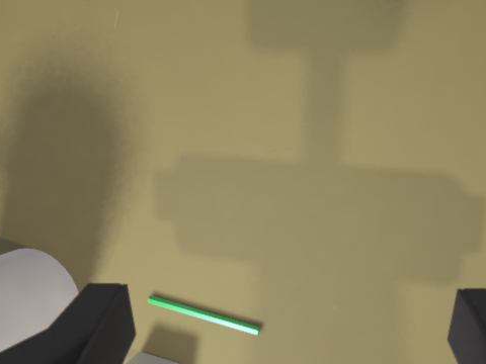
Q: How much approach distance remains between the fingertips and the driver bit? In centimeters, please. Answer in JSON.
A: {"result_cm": 9.4}
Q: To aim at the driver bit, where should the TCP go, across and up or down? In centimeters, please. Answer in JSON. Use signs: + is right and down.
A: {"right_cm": -4.7, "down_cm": 8.3}
